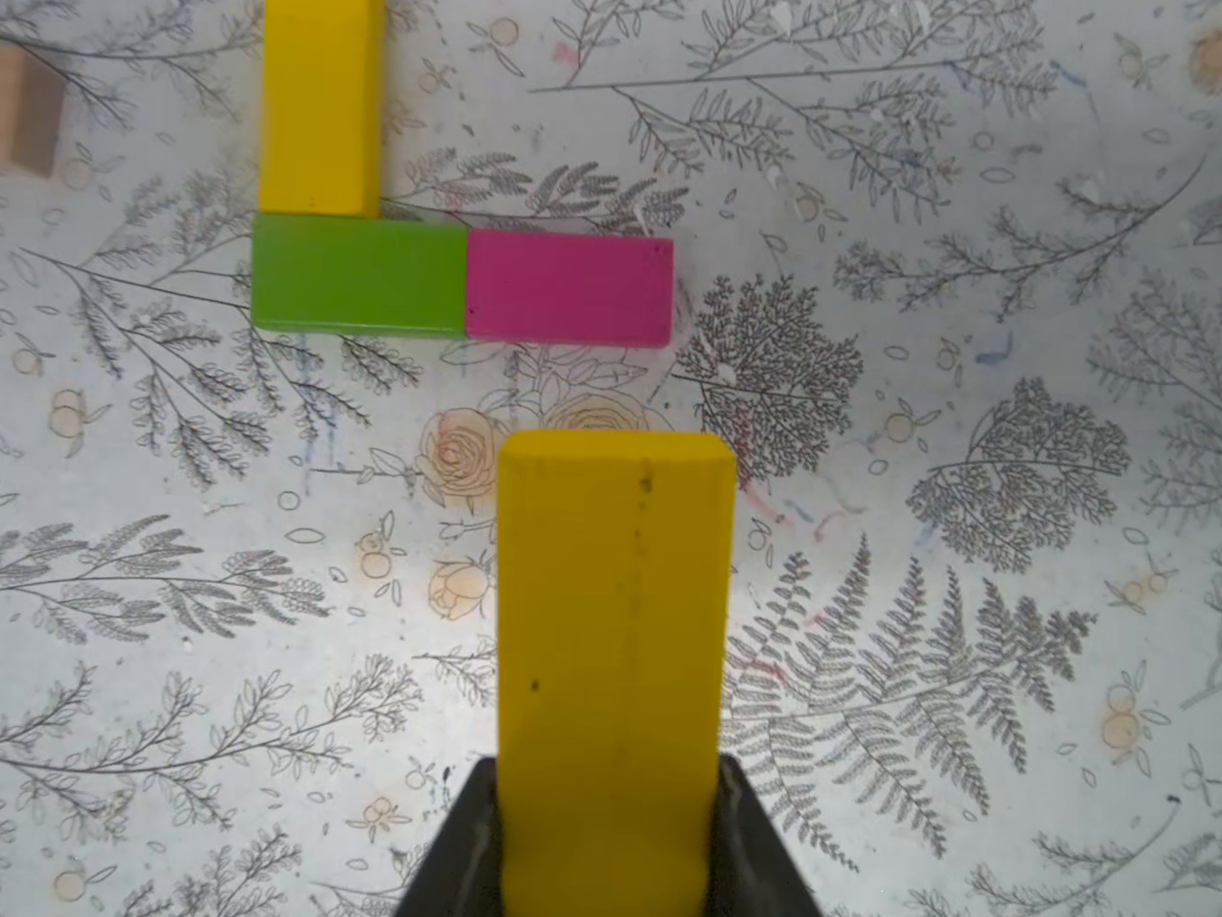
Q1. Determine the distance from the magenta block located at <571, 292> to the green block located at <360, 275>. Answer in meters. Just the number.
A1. 0.060

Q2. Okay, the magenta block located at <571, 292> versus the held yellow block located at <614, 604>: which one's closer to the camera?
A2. held yellow block

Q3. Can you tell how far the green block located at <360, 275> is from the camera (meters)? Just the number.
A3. 0.173

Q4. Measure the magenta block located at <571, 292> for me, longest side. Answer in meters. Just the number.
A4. 0.060

